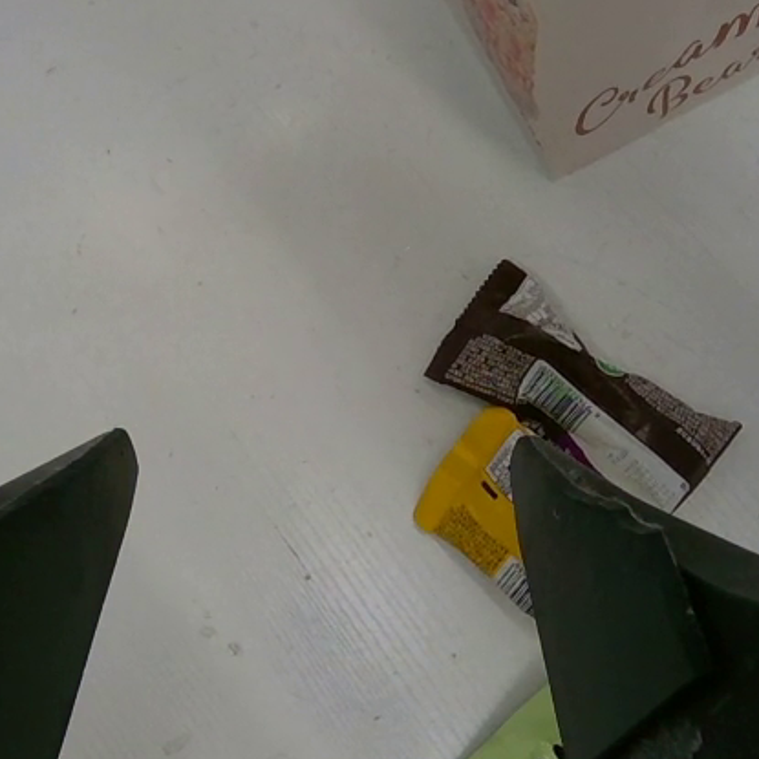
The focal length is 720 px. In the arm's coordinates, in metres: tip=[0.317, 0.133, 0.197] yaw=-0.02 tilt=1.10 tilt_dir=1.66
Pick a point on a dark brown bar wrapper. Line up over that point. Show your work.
Dark brown bar wrapper: at (511, 352)
Spot straight below the gripper: (418, 489)
Offset right in the image ≈ 0.042 m
Offset up in the image ≈ 0.055 m
Image right, in the arm's axes = (cos(yaw), sin(yaw)) = (cos(-0.02), sin(-0.02)) = (1.000, -0.020)
Image up, in the arm's axes = (-sin(yaw), cos(yaw)) = (0.020, 1.000)
Move = offset right × image right + offset up × image up = 0.042 × (1.000, -0.020) + 0.055 × (0.020, 1.000) = (0.043, 0.054) m
New position = tip + move = (0.317, 0.133) + (0.043, 0.054) = (0.360, 0.187) m
Distance to move = √(0.043² + 0.054²) = 0.069 m
Lined up to begin with (within 0.02 m)? 0.069 ≥ 0.02, so no
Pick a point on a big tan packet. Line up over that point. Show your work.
Big tan packet: at (613, 24)
Spot straight below the gripper: (418, 489)
Offset right in the image ≈ 0.076 m
Offset up in the image ≈ 0.144 m
Image right, in the arm's axes = (cos(yaw), sin(yaw)) = (cos(-0.02), sin(-0.02)) = (1.000, -0.020)
Image up, in the arm's axes = (-sin(yaw), cos(yaw)) = (0.020, 1.000)
Move = offset right × image right + offset up × image up = 0.076 × (1.000, -0.020) + 0.144 × (0.020, 1.000) = (0.079, 0.142) m
New position = tip + move = (0.317, 0.133) + (0.079, 0.142) = (0.396, 0.275) m
Distance to move = √(0.079² + 0.142²) = 0.162 m
Lined up to begin with (within 0.02 m)? 0.162 ≥ 0.02, so no
